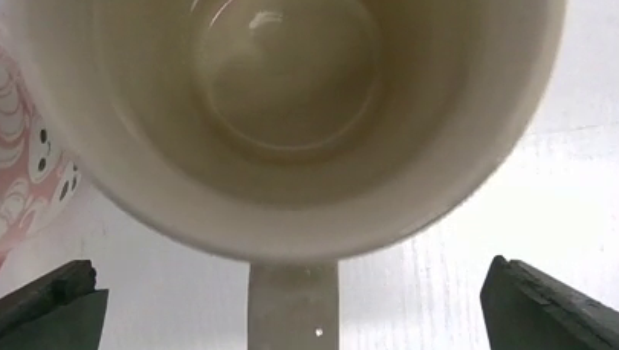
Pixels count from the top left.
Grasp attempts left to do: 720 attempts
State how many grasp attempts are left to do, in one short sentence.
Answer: There are 720 grasp attempts left to do.
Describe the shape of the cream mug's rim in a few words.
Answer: Round, like a circle
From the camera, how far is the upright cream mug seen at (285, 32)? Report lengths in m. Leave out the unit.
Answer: 0.239
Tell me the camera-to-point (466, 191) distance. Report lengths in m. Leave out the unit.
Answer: 0.109
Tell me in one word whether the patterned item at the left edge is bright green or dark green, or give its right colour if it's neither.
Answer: Pink
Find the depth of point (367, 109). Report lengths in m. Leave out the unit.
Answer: 0.235
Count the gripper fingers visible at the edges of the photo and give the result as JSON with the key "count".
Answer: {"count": 2}
